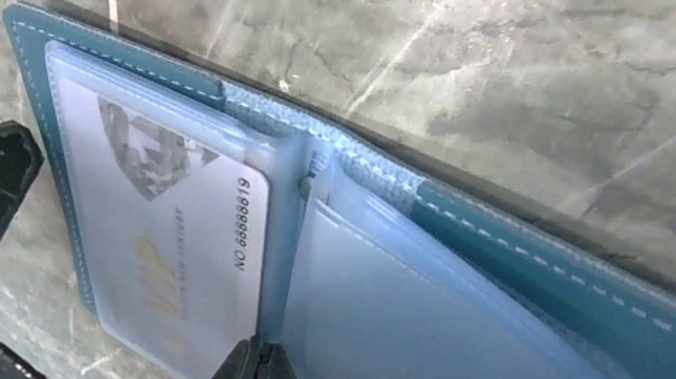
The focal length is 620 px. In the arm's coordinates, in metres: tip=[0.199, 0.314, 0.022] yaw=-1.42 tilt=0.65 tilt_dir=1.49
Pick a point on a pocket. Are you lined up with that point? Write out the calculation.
Pocket: at (438, 371)
Where the gripper would land if it went straight down: (287, 325)
Gap right in the picture ≈ 0.041 m
Gap up in the picture ≈ 0.019 m, ignoring height (the point only appears below the landing spot because of the viewpoint)
Picture right, in the arm's axes = (cos(yaw), sin(yaw)) = (cos(-1.42), sin(-1.42)) = (0.150, -0.989)
Picture up, in the arm's axes = (-sin(yaw), cos(yaw)) = (0.989, 0.150)
Move = gap right × picture right + gap up × picture up = 0.041 × (0.150, -0.989) + 0.019 × (0.989, 0.150) = (0.025, -0.038) m
Goal = tip + move = (0.199, 0.314) + (0.025, -0.038) = (0.224, 0.276) m
Length of the move = √(0.025² + (-0.038)²) = 0.045 m
Lined up (within 0.02 m)? 0.045 ≥ 0.02, so no
